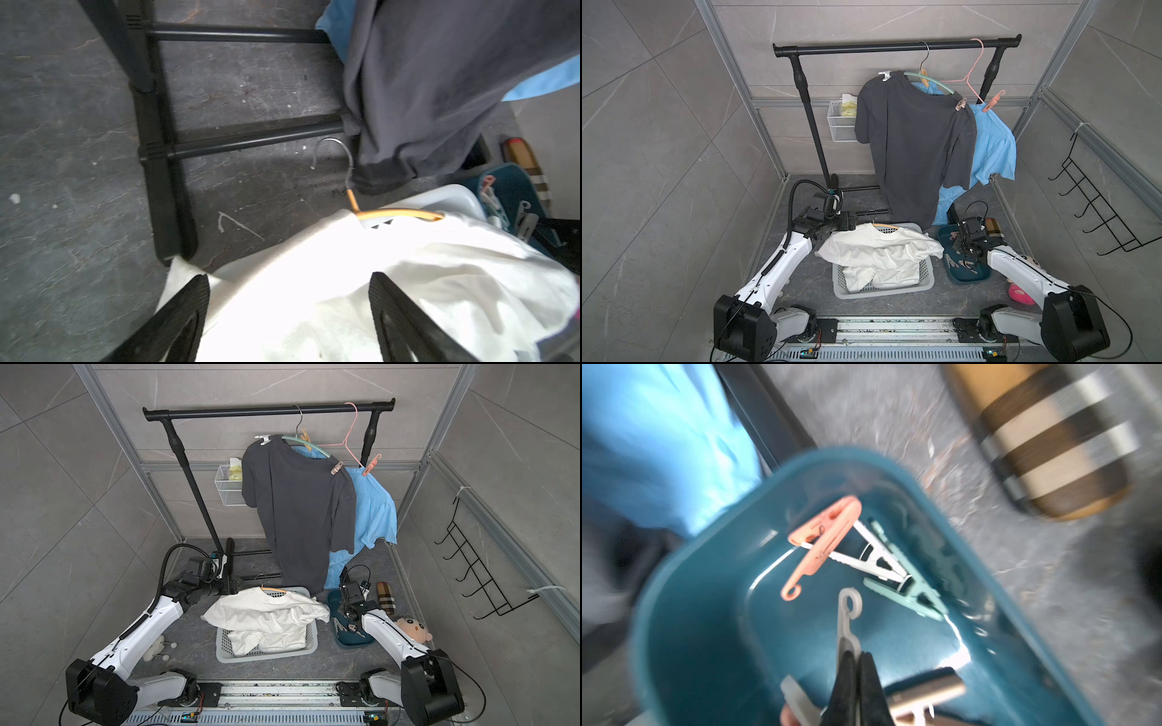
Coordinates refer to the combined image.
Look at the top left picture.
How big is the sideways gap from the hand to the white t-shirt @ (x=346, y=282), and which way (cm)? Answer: Right: 5.5 centimeters.
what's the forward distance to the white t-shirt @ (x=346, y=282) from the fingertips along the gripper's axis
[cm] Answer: Around 6.9 centimeters.
